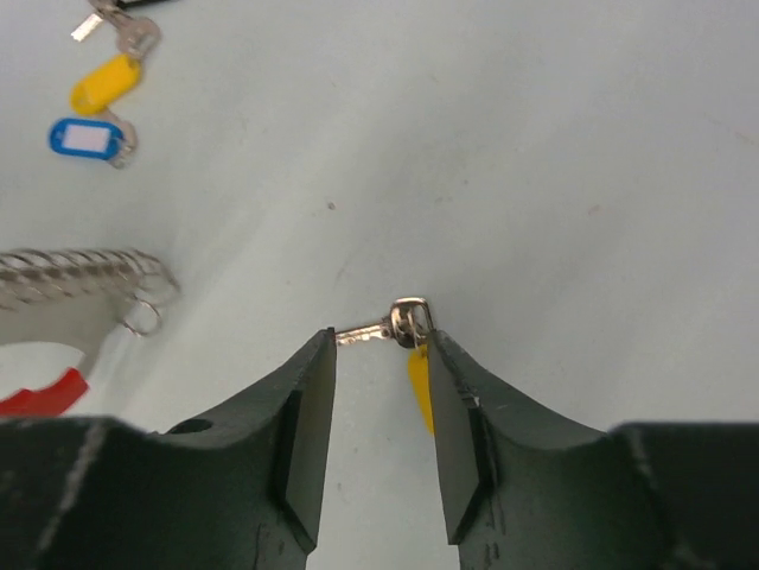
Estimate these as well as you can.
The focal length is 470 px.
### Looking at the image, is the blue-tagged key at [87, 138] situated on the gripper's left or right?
Left

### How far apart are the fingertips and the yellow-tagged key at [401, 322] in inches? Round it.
3 inches

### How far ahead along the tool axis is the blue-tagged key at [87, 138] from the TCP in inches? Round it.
6 inches

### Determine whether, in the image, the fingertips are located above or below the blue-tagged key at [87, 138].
Below

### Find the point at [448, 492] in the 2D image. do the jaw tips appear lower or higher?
Higher

